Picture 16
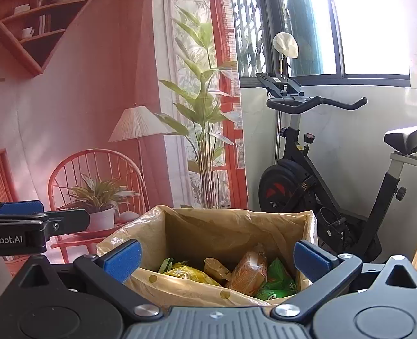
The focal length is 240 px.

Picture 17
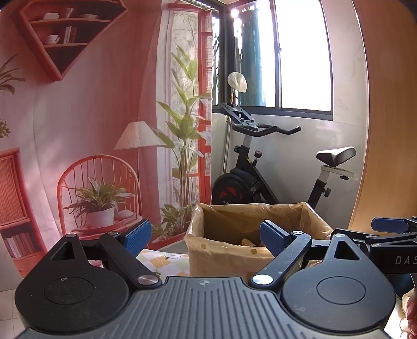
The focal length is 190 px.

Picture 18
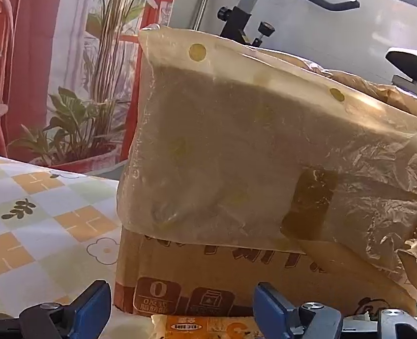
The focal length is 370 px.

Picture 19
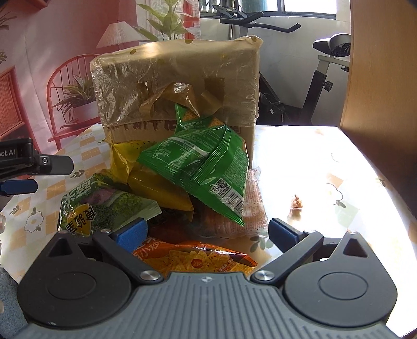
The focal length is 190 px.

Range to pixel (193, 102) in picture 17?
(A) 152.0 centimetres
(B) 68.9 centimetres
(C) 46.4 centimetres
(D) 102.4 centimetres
(D)
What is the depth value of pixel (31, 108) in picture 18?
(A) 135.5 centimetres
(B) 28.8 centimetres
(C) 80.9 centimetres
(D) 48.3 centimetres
(C)
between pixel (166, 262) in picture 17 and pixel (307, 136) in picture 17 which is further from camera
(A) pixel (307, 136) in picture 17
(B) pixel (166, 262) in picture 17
(A)
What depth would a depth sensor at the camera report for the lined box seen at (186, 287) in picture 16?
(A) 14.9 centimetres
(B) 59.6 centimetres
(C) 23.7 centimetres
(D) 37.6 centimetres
(C)
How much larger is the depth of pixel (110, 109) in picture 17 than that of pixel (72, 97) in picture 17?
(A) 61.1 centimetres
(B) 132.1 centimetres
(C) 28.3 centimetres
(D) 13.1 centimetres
(D)
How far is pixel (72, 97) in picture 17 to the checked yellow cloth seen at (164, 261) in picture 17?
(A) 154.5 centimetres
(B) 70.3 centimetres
(B)
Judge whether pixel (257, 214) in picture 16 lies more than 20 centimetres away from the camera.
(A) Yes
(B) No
(A)
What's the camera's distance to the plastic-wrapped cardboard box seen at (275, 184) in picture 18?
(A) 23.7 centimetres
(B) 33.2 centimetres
(A)
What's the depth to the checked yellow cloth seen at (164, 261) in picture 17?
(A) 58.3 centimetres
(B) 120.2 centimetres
(A)
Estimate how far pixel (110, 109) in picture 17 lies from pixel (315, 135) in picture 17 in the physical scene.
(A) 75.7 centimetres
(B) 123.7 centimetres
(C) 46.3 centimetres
(B)
